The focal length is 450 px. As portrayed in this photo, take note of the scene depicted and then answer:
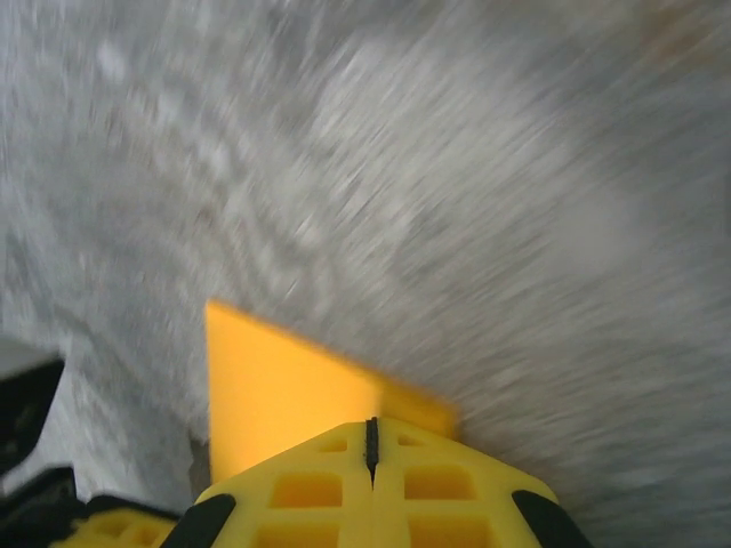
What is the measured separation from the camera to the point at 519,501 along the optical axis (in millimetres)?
60

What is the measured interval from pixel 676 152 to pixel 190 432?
0.173 m

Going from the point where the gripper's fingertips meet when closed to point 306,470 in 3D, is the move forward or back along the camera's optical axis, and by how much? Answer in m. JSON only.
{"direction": "back", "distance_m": 0.022}

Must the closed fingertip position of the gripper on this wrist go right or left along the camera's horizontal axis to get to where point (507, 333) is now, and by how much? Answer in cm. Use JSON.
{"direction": "right", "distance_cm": 2.2}

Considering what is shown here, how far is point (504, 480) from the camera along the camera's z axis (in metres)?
0.066

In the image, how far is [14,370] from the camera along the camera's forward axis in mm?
136

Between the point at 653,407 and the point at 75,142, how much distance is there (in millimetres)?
267

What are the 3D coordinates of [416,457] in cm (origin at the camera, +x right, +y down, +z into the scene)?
(0.8, 3.0, 7.3)

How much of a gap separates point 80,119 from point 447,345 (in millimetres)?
225

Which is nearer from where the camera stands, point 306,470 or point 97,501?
point 306,470

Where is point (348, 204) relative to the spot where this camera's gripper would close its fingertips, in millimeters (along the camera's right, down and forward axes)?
(-5, -50, 3)

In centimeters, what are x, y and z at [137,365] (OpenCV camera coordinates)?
(-10.4, 4.2, 20.1)

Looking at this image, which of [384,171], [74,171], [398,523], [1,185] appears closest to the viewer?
[398,523]

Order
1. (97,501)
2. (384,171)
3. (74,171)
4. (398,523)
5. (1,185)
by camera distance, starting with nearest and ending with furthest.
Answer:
(398,523)
(384,171)
(97,501)
(74,171)
(1,185)

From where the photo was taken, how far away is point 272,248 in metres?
0.118

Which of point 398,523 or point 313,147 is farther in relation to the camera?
point 313,147

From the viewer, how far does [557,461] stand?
0.232 ft

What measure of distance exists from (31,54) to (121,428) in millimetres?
229

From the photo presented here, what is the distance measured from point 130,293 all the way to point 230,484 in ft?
0.512

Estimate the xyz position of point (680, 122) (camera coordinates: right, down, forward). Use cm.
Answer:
(3.9, -1.9, 5.5)

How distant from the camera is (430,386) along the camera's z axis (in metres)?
0.087

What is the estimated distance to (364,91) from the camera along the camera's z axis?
0.090 metres

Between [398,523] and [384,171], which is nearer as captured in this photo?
[398,523]

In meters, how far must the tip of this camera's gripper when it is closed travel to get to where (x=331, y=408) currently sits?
0.018

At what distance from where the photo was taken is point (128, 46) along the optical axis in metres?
0.168

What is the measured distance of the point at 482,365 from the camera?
7.8 centimetres
